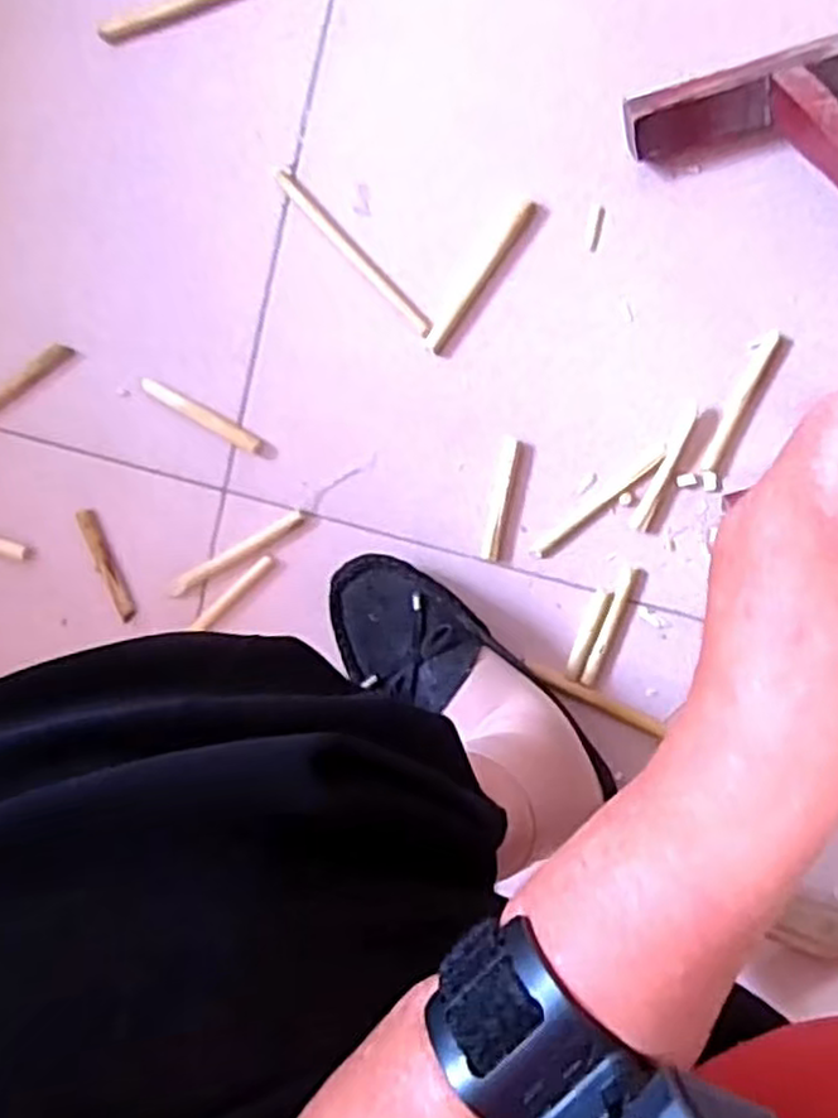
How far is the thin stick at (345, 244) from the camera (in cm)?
54.9
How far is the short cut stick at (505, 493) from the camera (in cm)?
57.6
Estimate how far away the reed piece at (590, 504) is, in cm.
58.0
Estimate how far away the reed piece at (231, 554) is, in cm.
57.9
